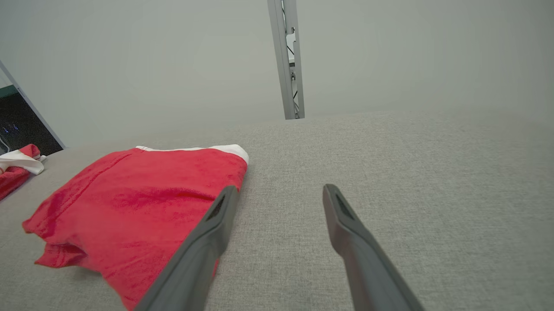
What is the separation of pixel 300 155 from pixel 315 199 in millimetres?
86

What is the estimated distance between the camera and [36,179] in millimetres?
394

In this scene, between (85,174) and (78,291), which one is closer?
(78,291)

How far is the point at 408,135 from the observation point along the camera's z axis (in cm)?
30.2

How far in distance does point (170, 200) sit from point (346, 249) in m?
0.170

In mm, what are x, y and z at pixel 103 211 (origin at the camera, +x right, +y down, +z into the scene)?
(-146, 47, 179)

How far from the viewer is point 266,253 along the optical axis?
177 mm

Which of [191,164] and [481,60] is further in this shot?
[481,60]

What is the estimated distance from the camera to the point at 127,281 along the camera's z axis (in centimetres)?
13.4

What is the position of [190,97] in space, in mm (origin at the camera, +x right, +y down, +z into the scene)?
(-277, -188, 698)

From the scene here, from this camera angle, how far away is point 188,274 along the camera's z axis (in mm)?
64

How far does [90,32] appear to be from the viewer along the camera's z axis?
61.0 centimetres

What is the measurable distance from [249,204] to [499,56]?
2.463ft

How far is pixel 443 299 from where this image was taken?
0.132 meters

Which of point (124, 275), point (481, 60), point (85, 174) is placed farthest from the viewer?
point (481, 60)

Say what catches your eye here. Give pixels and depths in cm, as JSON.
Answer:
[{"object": "folded garment", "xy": [143, 203], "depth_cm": 19.3}]

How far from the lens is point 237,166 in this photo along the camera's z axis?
9.26 inches

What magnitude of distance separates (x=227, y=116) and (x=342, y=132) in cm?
47.6
